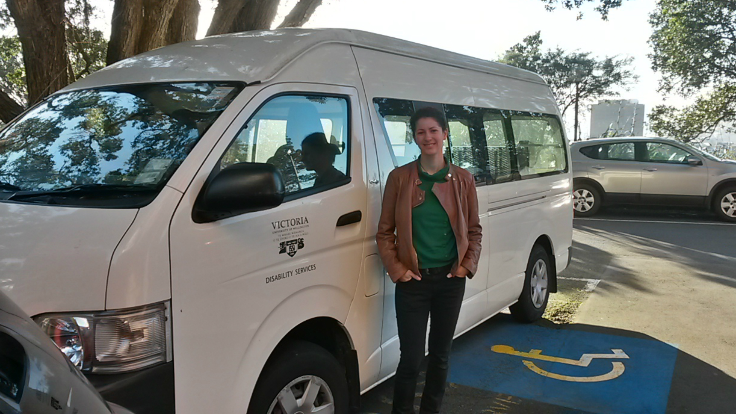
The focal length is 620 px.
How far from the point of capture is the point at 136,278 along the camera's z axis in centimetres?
228

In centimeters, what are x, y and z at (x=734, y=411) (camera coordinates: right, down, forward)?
(239, 134, 406)

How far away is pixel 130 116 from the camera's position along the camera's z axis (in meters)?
3.03

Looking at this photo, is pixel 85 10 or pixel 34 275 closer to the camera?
pixel 34 275

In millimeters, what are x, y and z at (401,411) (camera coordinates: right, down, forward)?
(196, 1182, 3609)

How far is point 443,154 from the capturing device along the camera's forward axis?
4.03 metres

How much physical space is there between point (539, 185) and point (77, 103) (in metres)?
3.98

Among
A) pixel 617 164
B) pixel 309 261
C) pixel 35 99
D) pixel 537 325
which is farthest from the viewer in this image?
pixel 617 164

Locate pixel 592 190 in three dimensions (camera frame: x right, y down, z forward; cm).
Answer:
(496, -36, 1375)

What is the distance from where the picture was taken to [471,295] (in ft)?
15.3

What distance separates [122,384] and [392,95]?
2349 mm

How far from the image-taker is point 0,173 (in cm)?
300

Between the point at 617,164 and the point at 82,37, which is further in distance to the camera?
the point at 617,164

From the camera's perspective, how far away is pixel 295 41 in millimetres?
3299

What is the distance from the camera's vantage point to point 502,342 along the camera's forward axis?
5.52 meters

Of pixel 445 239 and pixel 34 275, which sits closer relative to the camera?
pixel 34 275

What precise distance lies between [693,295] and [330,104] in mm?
5569

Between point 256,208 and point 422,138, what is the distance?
1.18m

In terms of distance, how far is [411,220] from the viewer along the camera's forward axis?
3.44 metres

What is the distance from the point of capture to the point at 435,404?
3678mm

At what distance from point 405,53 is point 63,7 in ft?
16.6

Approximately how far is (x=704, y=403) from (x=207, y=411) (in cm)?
337

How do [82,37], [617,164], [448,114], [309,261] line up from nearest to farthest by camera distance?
1. [309,261]
2. [448,114]
3. [82,37]
4. [617,164]
